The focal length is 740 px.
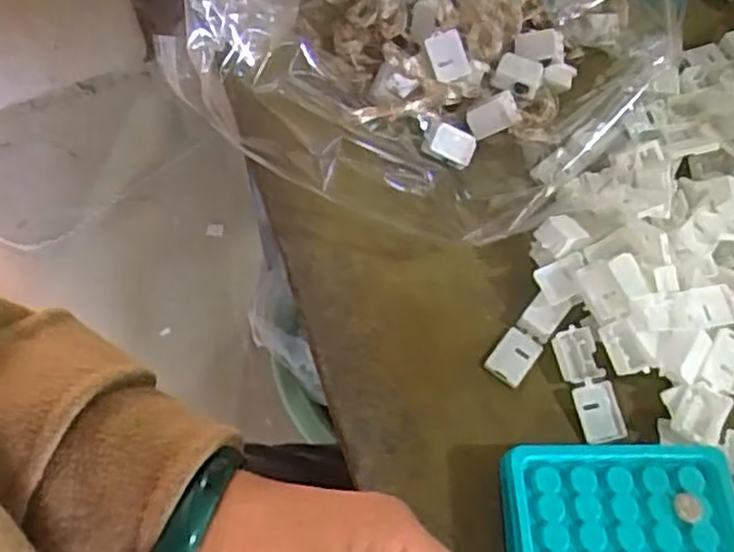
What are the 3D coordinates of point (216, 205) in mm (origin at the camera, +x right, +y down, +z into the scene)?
(-242, -114, 1170)

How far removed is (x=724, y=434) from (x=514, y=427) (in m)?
0.094

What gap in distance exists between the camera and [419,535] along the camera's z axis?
268 millimetres

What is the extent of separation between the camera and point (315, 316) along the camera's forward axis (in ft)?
1.247

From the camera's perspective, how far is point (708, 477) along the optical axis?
331 mm

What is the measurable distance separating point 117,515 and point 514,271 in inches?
9.31

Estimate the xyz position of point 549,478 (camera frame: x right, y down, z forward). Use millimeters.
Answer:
(79, 87, 329)

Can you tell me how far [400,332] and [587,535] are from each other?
0.127 m

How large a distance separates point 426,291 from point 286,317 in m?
0.570

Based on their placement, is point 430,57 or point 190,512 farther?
point 430,57

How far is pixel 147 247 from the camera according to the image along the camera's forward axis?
1197mm

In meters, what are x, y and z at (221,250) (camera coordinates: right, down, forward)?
(-0.236, -0.041, 1.179)

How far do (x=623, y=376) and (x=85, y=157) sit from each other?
1102 mm

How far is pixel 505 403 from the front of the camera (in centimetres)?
37.0

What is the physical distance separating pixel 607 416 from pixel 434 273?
110 millimetres

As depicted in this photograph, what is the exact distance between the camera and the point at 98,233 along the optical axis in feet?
3.954

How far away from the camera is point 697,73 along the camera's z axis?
0.444 meters

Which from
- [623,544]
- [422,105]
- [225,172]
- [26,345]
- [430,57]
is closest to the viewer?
[26,345]

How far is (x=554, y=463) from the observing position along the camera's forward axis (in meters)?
0.332

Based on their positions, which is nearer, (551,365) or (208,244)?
(551,365)

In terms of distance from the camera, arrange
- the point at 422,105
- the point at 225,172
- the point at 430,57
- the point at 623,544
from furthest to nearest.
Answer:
the point at 225,172
the point at 430,57
the point at 422,105
the point at 623,544

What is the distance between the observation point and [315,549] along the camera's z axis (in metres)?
0.247

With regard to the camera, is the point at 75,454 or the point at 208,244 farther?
the point at 208,244
